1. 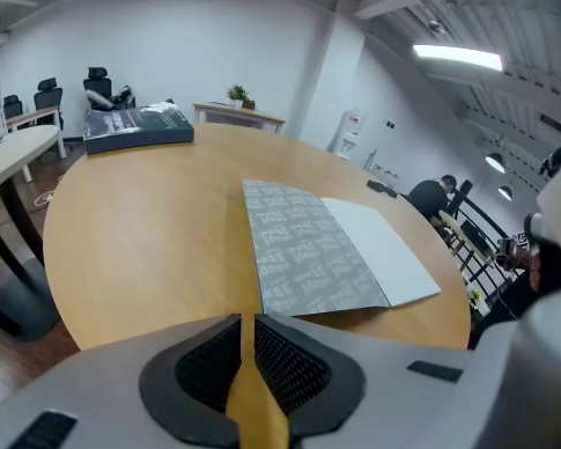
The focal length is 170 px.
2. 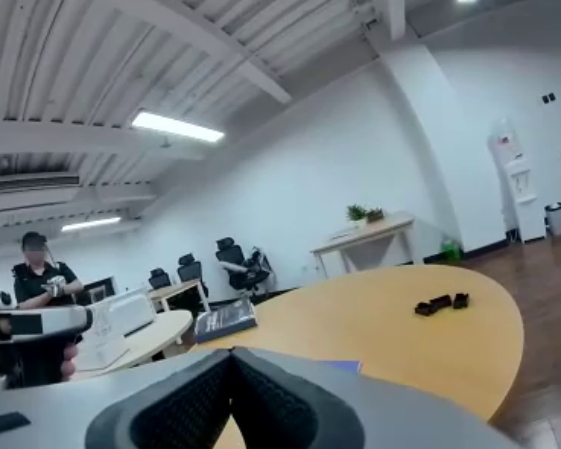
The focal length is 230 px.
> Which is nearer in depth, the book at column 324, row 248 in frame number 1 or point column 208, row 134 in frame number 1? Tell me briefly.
The book at column 324, row 248 in frame number 1.
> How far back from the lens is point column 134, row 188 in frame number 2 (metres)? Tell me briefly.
Estimated at 4.05 m.
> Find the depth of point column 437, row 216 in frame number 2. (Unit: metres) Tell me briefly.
2.70 m.
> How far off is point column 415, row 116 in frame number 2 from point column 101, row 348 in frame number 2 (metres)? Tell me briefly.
Estimated: 3.59 m.
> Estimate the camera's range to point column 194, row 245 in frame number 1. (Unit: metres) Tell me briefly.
Estimated at 0.16 m.
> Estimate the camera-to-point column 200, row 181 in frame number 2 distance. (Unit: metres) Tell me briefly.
It's about 4.04 m away.
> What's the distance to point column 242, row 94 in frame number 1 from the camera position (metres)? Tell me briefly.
Somewhere near 1.97 m.
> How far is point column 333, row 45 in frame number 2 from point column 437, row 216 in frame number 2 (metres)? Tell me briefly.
About 2.54 m, straight-line.
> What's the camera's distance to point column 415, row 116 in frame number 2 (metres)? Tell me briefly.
About 2.60 m from the camera.
